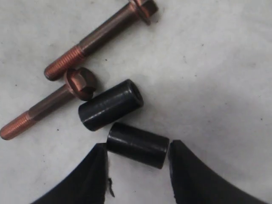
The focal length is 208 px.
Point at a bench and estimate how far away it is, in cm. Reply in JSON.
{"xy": [221, 63], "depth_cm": 11.7}
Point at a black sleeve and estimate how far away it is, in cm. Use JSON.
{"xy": [137, 145], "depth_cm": 11.8}
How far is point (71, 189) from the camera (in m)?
0.075
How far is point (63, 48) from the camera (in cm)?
12.3
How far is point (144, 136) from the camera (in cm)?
11.9
